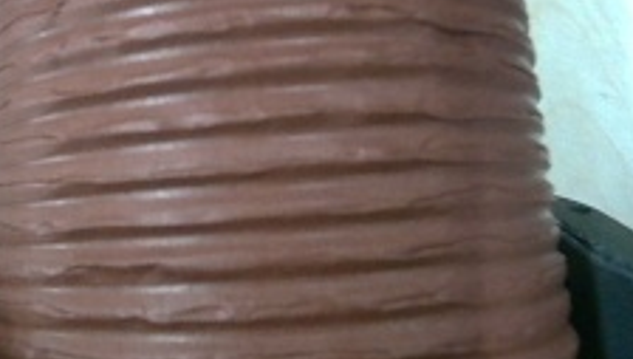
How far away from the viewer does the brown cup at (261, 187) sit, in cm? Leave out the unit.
5.4

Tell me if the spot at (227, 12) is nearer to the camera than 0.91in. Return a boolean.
False

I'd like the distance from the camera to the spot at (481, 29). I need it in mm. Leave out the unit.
67

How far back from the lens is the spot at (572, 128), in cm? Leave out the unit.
17.7

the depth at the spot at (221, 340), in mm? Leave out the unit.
52

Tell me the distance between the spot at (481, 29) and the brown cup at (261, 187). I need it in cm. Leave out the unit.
3.0

